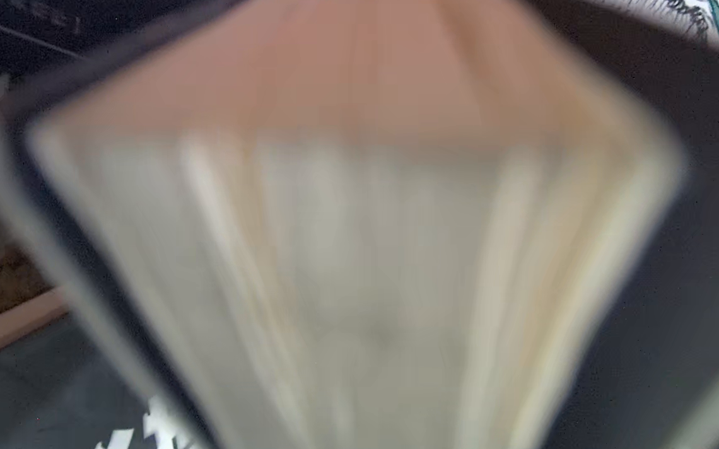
How far does the spot at (76, 51) lie from the point of view of this shot? Reply in plain English. -> It's roughly 13.5 cm from the lens.
How far apart, point to point, are the spot at (1, 217) and the spot at (76, 51)? Reply in plain English. -> 5.1 cm or so.
Seen from the camera, which is farther off, the spot at (142, 438) or the spot at (61, 410)? Reply in plain English. -> the spot at (142, 438)
is the spot at (59, 404) closer than 21 cm to the camera
Write 1 for yes and 0 for no. -> 1
Less than 7 cm from the camera: is that where the spot at (71, 325) is? Write 1 for yes and 0 for no. -> 0
closer to camera: the spot at (124, 413) or the spot at (1, 217)? Reply in plain English. -> The spot at (1, 217), I think.
